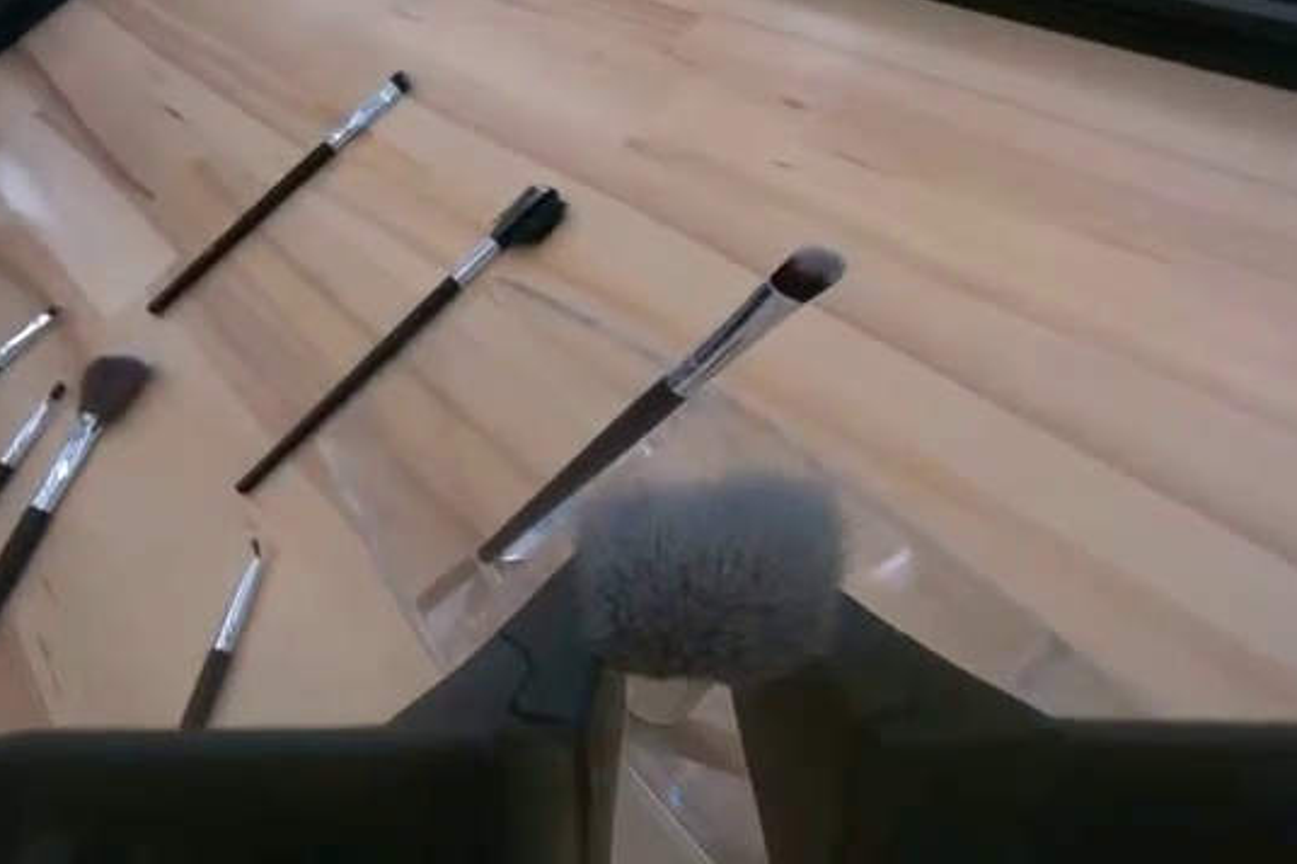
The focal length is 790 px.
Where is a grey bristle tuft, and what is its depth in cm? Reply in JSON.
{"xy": [117, 376], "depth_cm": 31.2}
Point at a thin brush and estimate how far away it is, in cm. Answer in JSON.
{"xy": [398, 85], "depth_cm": 35.0}
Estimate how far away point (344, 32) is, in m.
0.389
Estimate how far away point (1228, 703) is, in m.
0.164
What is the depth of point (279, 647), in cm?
23.7
